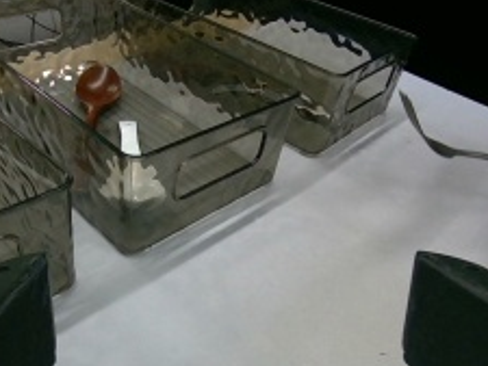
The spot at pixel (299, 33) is 4.0 cm above the table.
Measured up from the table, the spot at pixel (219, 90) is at 4.5 cm.
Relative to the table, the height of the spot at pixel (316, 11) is 6.7 cm.
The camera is 22.1 cm above the table.
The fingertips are 13.8 cm off the table.
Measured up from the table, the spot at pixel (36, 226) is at 6.0 cm.
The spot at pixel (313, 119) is 3.5 cm above the table.
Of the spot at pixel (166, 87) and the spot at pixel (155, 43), the spot at pixel (166, 87) is lower.
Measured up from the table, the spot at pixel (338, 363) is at 0.0 cm.
